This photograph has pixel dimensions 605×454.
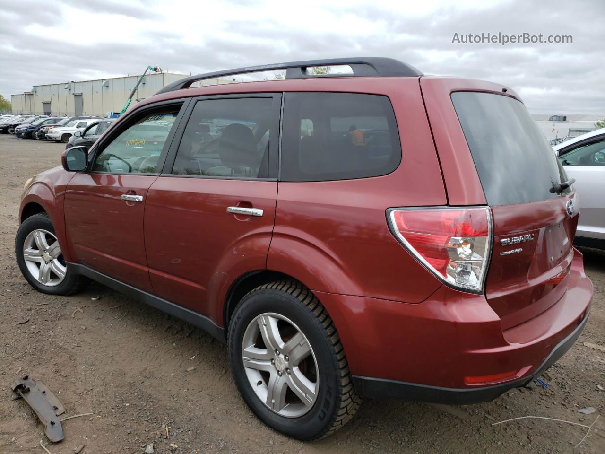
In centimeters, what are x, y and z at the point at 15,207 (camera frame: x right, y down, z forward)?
(-517, -35, 848)

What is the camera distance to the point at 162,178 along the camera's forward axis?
117 inches

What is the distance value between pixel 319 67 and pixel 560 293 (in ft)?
5.57

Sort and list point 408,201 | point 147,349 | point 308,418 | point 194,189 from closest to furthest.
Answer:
point 408,201 < point 308,418 < point 194,189 < point 147,349

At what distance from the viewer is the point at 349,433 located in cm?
250

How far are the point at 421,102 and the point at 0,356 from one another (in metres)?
3.13

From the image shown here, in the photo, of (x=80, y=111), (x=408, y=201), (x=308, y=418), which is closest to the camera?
(x=408, y=201)

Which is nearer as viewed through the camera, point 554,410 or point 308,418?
point 308,418

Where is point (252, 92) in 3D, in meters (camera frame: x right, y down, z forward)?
(-0.28, -0.76, 2.67)

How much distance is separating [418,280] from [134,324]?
2664 millimetres

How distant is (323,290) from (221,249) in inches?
28.3

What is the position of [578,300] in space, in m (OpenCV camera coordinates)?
(1.44, 0.38, 2.45)

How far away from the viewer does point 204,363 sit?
3.19 meters

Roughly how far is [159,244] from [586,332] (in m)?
3.38

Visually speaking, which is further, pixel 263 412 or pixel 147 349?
pixel 147 349

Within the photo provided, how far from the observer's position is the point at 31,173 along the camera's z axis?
1387 centimetres

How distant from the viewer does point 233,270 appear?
248 cm

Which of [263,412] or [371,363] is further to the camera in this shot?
[263,412]

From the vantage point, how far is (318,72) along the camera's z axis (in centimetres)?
291

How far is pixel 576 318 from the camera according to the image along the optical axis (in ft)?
7.50

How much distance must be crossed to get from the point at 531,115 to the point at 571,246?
766mm

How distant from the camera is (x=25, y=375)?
2916 mm

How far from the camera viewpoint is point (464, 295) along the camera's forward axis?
1.84 m
